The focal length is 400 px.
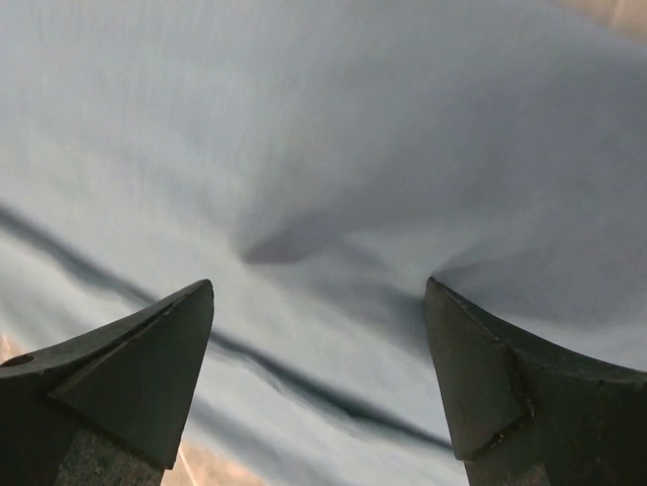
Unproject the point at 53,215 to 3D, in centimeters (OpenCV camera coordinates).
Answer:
(-14.3, -1.3, 20.3)

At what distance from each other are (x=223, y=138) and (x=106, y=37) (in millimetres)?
54

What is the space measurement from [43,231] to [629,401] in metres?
0.253

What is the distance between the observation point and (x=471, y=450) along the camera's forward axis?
0.099m

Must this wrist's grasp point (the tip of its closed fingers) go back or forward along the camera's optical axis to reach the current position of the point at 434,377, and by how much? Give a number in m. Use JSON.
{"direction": "forward", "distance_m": 0.024}

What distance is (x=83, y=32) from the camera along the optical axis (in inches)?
5.66

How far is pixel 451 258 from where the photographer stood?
141mm

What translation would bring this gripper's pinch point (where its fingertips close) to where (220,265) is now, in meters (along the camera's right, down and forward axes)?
(-0.045, -0.007, 0.032)

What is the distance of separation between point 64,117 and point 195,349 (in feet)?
0.387

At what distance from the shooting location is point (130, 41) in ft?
0.457

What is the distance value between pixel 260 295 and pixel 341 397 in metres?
0.069

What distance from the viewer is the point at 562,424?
0.196 ft

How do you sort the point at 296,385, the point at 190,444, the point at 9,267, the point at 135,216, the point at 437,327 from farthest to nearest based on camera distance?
the point at 190,444, the point at 9,267, the point at 296,385, the point at 135,216, the point at 437,327

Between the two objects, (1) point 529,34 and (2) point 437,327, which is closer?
(1) point 529,34

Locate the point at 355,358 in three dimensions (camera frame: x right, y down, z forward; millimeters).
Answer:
(11, 54, 184)

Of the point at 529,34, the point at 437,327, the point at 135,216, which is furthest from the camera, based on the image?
the point at 135,216

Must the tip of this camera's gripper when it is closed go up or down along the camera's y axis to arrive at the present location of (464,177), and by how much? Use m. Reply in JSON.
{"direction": "up", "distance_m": 0.038}

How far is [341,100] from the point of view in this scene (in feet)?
0.412

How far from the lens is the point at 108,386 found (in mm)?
80

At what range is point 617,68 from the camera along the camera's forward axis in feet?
0.326

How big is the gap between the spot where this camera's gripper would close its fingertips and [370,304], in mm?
27

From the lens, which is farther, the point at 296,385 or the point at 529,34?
the point at 296,385

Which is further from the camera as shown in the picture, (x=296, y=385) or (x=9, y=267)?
(x=9, y=267)

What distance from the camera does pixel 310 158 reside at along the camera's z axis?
0.457ft

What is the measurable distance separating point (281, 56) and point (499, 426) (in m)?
0.118

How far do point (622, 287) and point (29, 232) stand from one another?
27.6 centimetres

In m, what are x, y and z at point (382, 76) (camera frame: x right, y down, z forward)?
(0.015, -0.049, 0.118)
